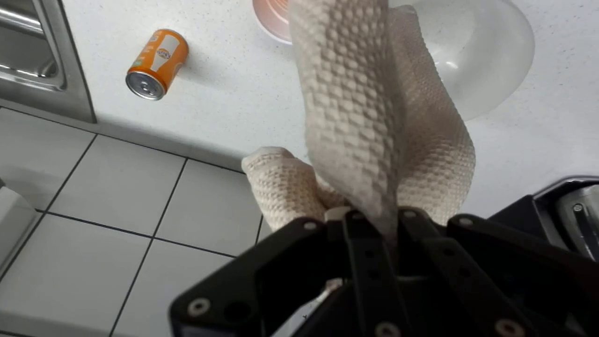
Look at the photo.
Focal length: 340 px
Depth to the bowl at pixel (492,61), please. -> 469 mm
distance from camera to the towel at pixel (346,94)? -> 131 mm
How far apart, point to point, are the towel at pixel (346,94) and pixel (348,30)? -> 25 mm
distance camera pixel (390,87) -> 136 mm
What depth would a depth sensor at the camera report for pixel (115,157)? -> 770 mm
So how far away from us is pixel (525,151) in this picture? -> 611 mm
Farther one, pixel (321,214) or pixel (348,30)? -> pixel (321,214)
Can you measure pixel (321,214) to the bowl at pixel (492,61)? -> 434 mm
